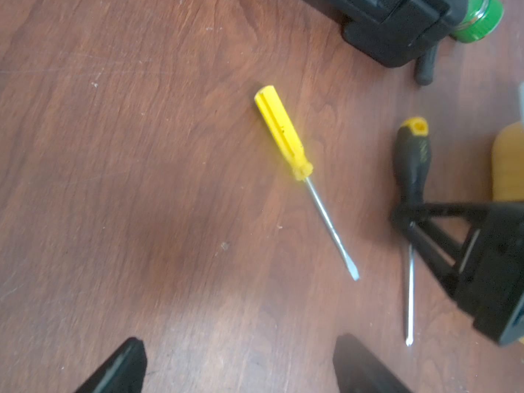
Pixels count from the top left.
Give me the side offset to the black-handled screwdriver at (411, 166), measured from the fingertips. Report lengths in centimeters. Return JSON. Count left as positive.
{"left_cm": -14.9}
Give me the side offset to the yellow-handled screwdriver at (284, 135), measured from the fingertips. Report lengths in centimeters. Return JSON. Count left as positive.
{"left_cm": -3.1}
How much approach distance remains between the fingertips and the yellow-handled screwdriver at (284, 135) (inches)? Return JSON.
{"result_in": 4.8}
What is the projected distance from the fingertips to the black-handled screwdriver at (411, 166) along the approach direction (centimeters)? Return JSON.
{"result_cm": 14.6}
